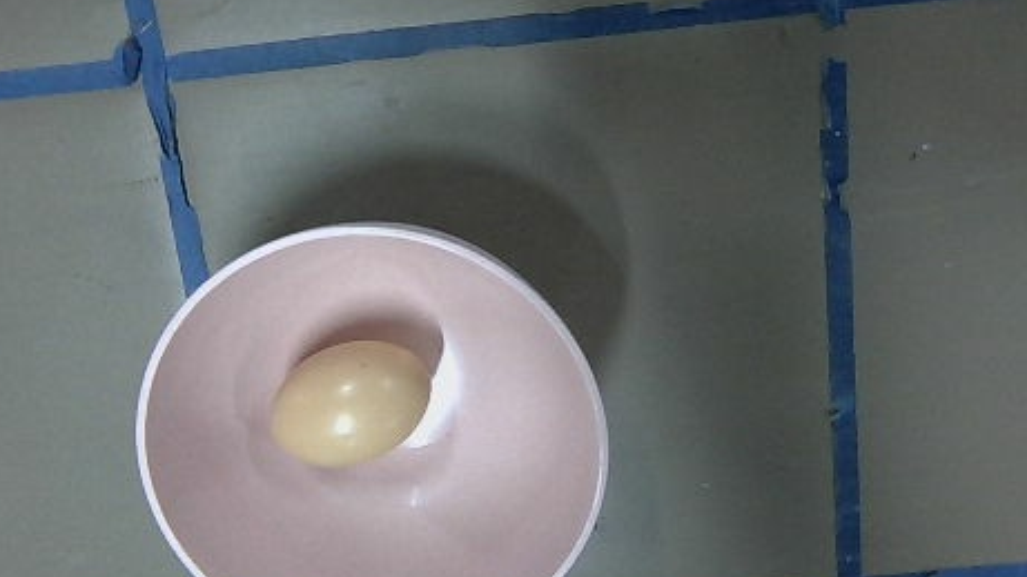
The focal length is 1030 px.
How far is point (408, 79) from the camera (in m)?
0.368
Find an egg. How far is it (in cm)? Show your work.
Location: (353, 399)
Edge pixels: (275, 404), (426, 404)
Apparent size = 426 - 275 = 151 px
Real size ≈ 5.2 cm
Distance = focal length * real size / apparent size = 1030 * 5.2 / 151 = 35.5 cm
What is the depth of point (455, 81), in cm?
36.8
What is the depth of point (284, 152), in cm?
37.4
